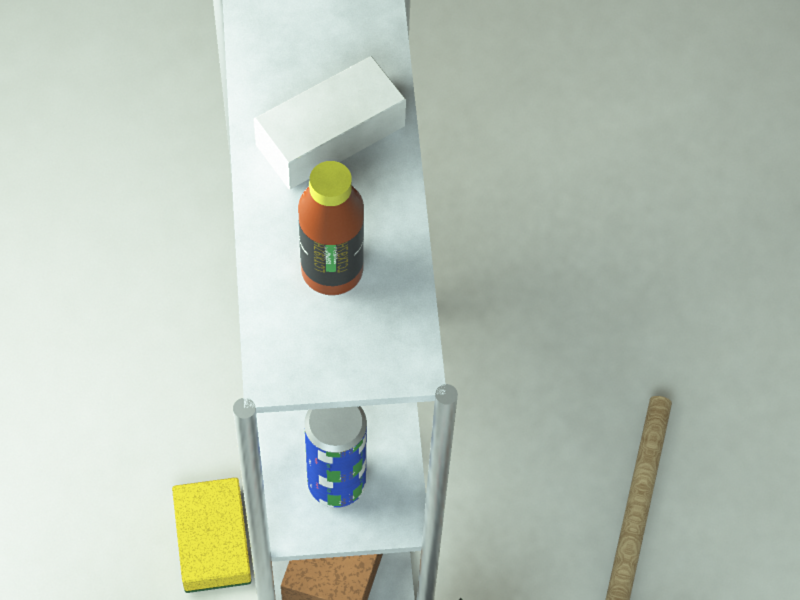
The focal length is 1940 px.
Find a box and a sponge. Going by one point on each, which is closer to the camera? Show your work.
Box: at (330, 121), depth ≈ 151.1 cm
Sponge: at (211, 535), depth ≈ 204.4 cm
Compare the depths: 151.1 < 204.4
Answer: box
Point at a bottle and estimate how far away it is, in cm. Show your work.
Pixel: (331, 230)
Edge pixels: (299, 228), (363, 228)
Size in pixels = 363 − 299 = 64 px
Physical size ≈ 4.7 cm
Depth = focal length × physical size ÷ size in pixels = 1940 × 4.7 ÷ 64 = 142.5 cm
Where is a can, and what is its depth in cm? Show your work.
Pixel: (336, 454)
Edge pixels: (306, 459), (366, 456)
Size in pixels = √((366 − 306)² + (459 − 456)²) = 60 px
Physical size ≈ 5.2 cm
Depth = focal length × physical size ÷ size in pixels = 1940 × 5.2 ÷ 60 = 168.1 cm
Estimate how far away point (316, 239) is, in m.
1.41
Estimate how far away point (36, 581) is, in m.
2.05
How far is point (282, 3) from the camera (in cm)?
161.2
